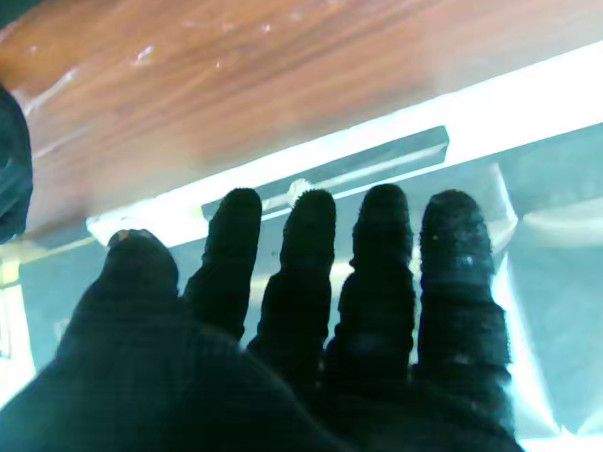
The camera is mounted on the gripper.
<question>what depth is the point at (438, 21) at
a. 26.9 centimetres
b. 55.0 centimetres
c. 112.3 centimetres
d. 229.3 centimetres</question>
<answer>a. 26.9 centimetres</answer>
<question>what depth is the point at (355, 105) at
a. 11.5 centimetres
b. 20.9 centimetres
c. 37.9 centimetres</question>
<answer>c. 37.9 centimetres</answer>
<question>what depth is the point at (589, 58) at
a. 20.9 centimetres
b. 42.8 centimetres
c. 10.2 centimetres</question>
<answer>b. 42.8 centimetres</answer>
